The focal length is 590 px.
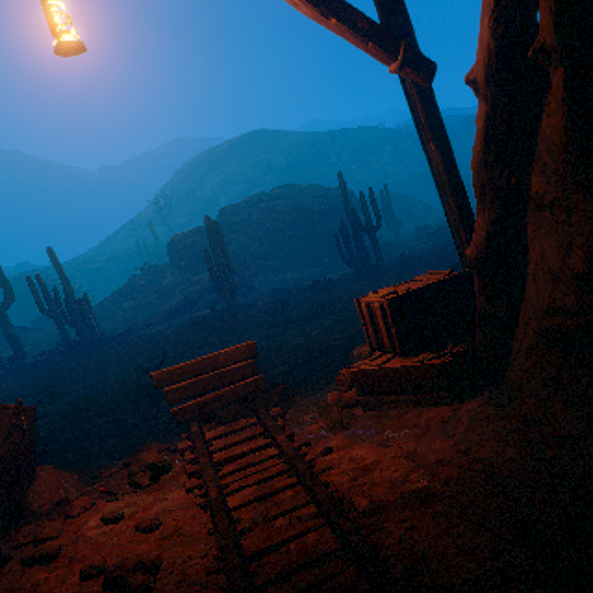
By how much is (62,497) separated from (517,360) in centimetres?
475

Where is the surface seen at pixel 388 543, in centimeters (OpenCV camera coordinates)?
(56, 153, 344)

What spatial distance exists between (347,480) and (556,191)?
2692 millimetres

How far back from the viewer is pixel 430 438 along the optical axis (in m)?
4.78

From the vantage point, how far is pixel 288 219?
3559 cm

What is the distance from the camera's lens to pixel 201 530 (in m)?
4.42

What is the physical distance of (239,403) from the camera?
7.15 metres

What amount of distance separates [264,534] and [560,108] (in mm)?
3339

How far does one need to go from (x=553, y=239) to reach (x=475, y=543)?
7.96 feet

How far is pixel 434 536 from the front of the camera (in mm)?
3374

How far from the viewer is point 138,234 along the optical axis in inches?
3429

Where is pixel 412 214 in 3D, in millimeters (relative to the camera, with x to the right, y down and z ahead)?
(10171, -6733, 51412)

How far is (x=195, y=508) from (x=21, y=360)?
71.2 feet

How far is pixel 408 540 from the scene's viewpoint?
11.2ft

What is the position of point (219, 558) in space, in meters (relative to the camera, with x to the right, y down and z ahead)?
(-0.50, 1.76, 3.89)

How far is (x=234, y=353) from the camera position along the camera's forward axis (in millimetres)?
7068

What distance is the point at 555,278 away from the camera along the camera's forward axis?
443 centimetres

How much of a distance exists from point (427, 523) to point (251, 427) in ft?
11.3
